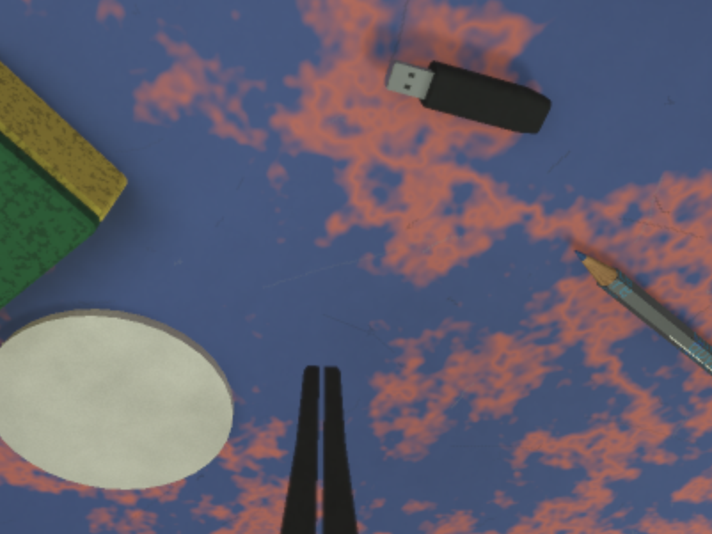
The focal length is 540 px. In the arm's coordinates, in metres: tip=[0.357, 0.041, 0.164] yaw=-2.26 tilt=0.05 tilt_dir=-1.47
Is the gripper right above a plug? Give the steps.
Plug: at (471, 94)
Going straight down, the gripper lands at: (316, 198)
Error right in the picture ≈ 0.044 m
Error up in the picture ≈ 0.040 m
Picture right, in the arm's axes = (cos(yaw), sin(yaw)) = (cos(-2.26), sin(-2.26)) = (-0.636, -0.772)
Picture up, in the arm's axes = (-sin(yaw), cos(yaw)) = (0.772, -0.636)
Move = error right × picture right + error up × picture up = 0.044 × (-0.636, -0.772) + 0.040 × (0.772, -0.636) = (0.003, -0.059) m
New position = tip + move = (0.357, 0.041) + (0.003, -0.059) = (0.360, -0.018) m
Length of the move = √(0.003² + (-0.059)²) = 0.059 m
Lined up (within 0.02 m)? 0.059 ≥ 0.02, so no
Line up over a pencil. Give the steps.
Pencil: at (672, 329)
Going straight down, the gripper lands at: (316, 198)
Error right in the picture ≈ 0.133 m
Error up in the picture ≈ -0.051 m
Picture right, in the arm's axes = (cos(yaw), sin(yaw)) = (cos(-2.26), sin(-2.26)) = (-0.636, -0.772)
Picture up, in the arm's axes = (-sin(yaw), cos(yaw)) = (0.772, -0.636)
Move = error right × picture right + error up × picture up = 0.133 × (-0.636, -0.772) + (-0.051) × (0.772, -0.636) = (-0.124, -0.070) m
New position = tip + move = (0.357, 0.041) + (-0.124, -0.070) = (0.233, -0.029) m
Length of the move = √((-0.124)² + (-0.070)²) = 0.142 m
Lined up before the move (within 0.02 m)? 0.142 ≥ 0.02, so no
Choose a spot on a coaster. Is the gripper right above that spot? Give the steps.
Coaster: at (109, 400)
Going straight down, the gripper lands at: (316, 198)
Error right in the picture ≈ -0.083 m
Error up in the picture ≈ -0.088 m
Picture right, in the arm's axes = (cos(yaw), sin(yaw)) = (cos(-2.26), sin(-2.26)) = (-0.636, -0.772)
Picture up, in the arm's axes = (-sin(yaw), cos(yaw)) = (0.772, -0.636)
Move = error right × picture right + error up × picture up = -0.083 × (-0.636, -0.772) + (-0.088) × (0.772, -0.636) = (-0.015, 0.120) m
New position = tip + move = (0.357, 0.041) + (-0.015, 0.120) = (0.342, 0.161) m
Length of the move = √((-0.015)² + 0.120²) = 0.121 m
Lined up (within 0.02 m)? 0.121 ≥ 0.02, so no
